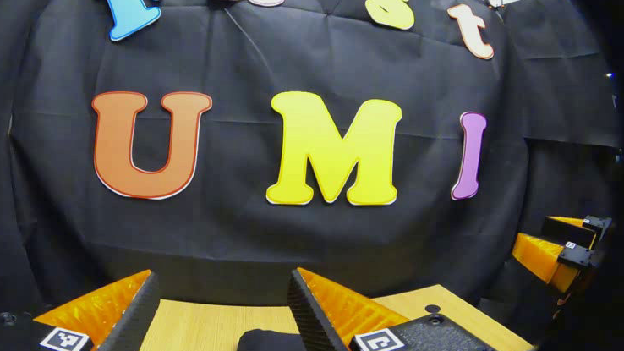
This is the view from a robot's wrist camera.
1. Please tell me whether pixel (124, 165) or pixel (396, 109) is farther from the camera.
Pixel (396, 109)
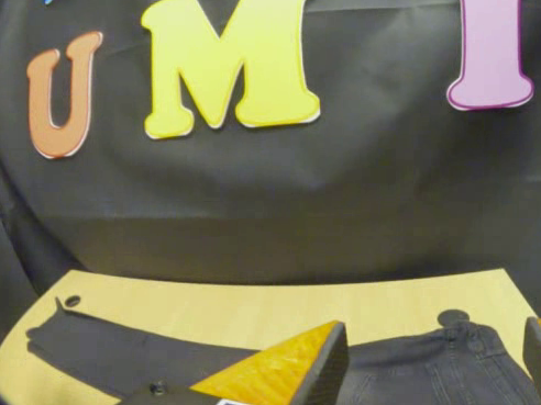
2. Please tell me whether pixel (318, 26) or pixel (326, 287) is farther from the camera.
Pixel (326, 287)
